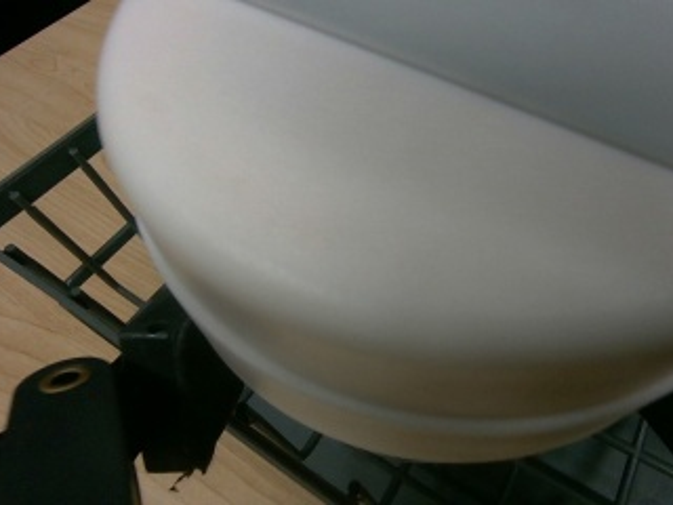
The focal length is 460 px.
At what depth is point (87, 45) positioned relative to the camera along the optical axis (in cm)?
39.3

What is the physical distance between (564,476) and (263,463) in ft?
0.368

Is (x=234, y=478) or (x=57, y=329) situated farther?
(x=57, y=329)

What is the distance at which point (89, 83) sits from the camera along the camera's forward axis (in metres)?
0.359

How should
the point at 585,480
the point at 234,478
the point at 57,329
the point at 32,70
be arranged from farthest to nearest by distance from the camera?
the point at 32,70 → the point at 57,329 → the point at 234,478 → the point at 585,480

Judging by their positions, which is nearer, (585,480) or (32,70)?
(585,480)

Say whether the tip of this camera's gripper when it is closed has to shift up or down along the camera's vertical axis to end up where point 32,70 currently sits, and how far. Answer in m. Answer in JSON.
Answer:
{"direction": "up", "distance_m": 0.152}

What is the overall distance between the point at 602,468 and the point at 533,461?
0.025m

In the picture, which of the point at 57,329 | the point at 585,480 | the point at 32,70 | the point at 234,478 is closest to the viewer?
the point at 585,480

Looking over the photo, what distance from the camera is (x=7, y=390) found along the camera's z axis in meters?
0.218

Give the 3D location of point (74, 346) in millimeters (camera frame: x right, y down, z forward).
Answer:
(-123, 44, 226)

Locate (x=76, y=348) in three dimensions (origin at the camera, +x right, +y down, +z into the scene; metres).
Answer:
(-0.121, 0.045, 0.224)

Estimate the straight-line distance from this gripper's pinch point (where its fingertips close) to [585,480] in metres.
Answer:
0.111

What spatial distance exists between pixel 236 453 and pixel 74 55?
354 millimetres

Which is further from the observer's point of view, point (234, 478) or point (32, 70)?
point (32, 70)

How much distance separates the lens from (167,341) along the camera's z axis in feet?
0.225

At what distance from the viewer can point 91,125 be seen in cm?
14.7

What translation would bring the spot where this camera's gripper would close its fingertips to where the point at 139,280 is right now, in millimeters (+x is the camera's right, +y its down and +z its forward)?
(-118, 6, 130)

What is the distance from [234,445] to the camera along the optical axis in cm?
18.6

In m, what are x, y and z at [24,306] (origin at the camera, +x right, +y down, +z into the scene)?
(-0.157, 0.027, 0.244)

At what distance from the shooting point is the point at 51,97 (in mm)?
354

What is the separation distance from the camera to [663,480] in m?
0.152

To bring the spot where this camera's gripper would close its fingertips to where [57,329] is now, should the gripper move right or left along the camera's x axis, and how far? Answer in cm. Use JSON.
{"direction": "left", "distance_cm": 15.3}

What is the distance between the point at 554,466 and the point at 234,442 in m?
0.123

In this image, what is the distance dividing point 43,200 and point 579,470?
31.2 cm

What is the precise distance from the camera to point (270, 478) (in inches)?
6.97
